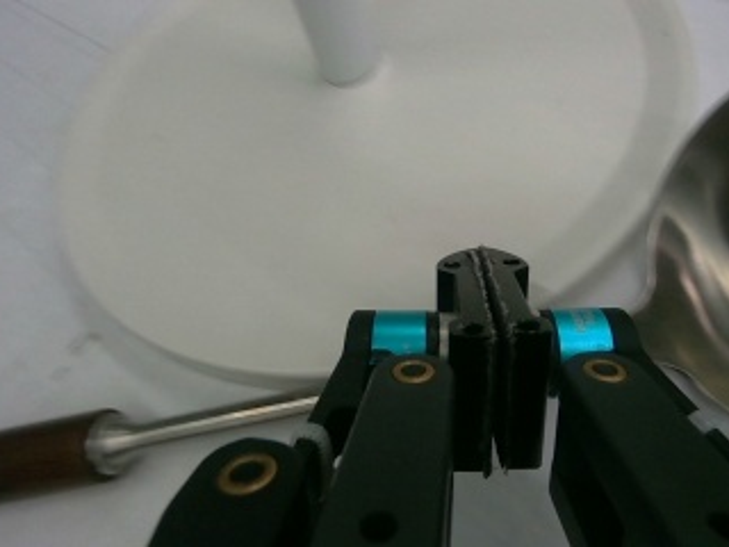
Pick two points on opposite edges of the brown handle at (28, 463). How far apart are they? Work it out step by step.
Physical size ≈ 1.5 cm
Edge pixels: (22, 427), (34, 490)
Size in pixels = √((34 - 22)² + (490 - 427)²) = 64 px
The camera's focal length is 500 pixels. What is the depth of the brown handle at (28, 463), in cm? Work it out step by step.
Depth = focal length · physical size / size in pixels = 500 · 1.5 / 64 = 11.7 cm
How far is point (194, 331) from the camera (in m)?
0.123
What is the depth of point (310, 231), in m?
0.131
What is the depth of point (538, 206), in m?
0.122
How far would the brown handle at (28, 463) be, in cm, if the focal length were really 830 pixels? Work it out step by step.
Depth = focal length · physical size / size in pixels = 830 · 1.5 / 64 = 19.5 cm
